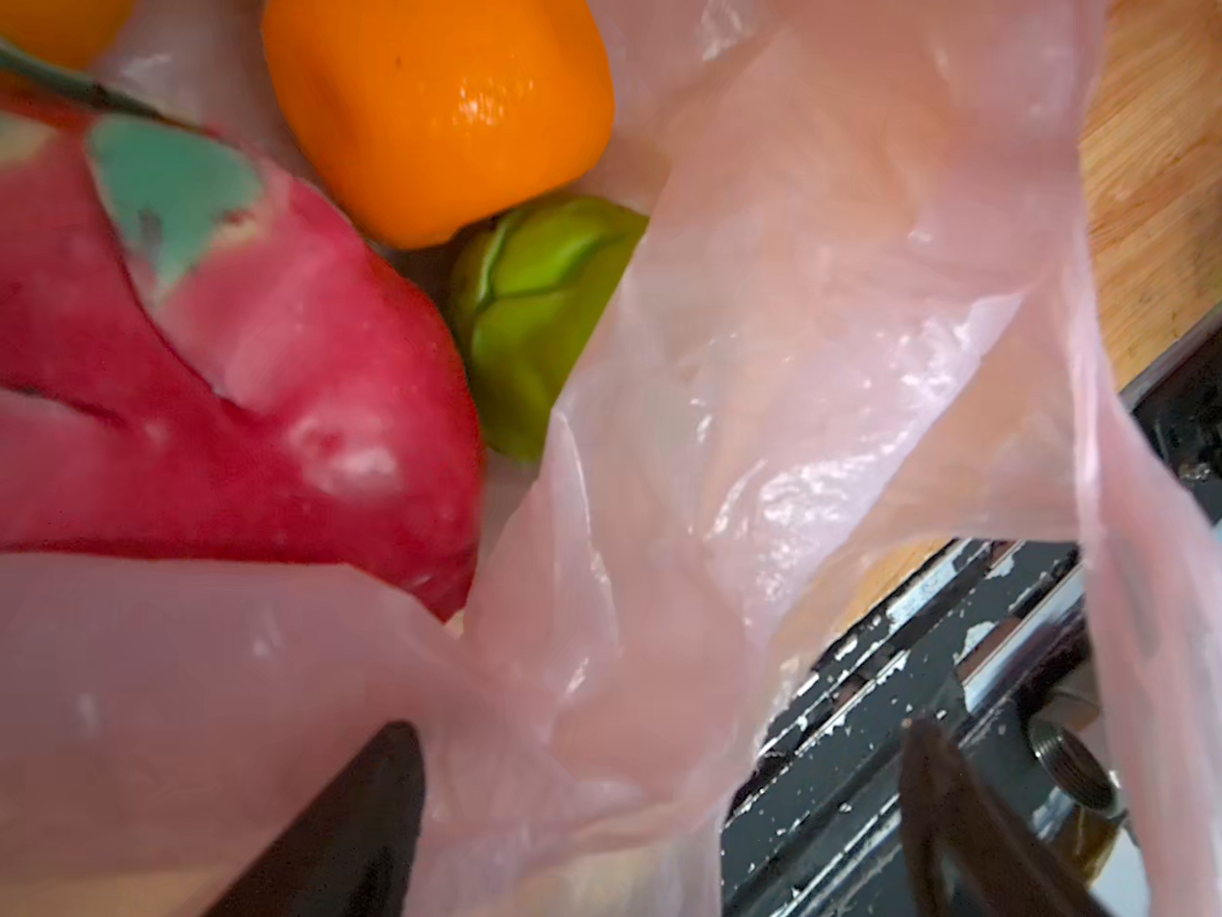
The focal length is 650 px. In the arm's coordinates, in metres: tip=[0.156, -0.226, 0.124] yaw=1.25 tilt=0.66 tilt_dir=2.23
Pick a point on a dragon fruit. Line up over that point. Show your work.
Dragon fruit: at (66, 333)
Where the gripper would land: (506, 595)
Offset right in the image ≈ -0.077 m
Offset up in the image ≈ 0.057 m
Image right, in the arm's axes = (cos(yaw), sin(yaw)) = (cos(1.25), sin(1.25)) = (0.315, 0.949)
Image up, in the arm's axes = (-sin(yaw), cos(yaw)) = (-0.949, 0.315)
Move = offset right × image right + offset up × image up = -0.077 × (0.315, 0.949) + 0.057 × (-0.949, 0.315) = (-0.078, -0.055) m
Goal = tip + move = (0.156, -0.226) + (-0.078, -0.055) = (0.078, -0.281) m
Length of the move = √((-0.078)² + (-0.055)²) = 0.095 m
Lined up to begin with (within 0.02 m)? 0.095 ≥ 0.02, so no
